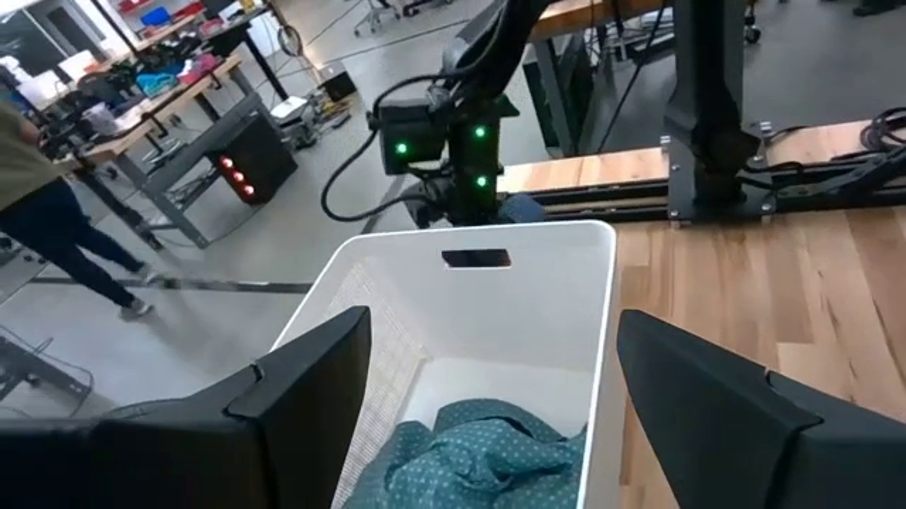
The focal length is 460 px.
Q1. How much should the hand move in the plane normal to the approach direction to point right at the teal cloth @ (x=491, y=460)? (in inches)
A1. Right: 0.7 in and down: 9.0 in.

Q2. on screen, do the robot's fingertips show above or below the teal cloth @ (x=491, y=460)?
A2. Above.

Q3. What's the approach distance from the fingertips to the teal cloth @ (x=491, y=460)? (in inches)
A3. 7.8 in.

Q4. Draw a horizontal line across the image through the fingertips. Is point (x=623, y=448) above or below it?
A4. Below.

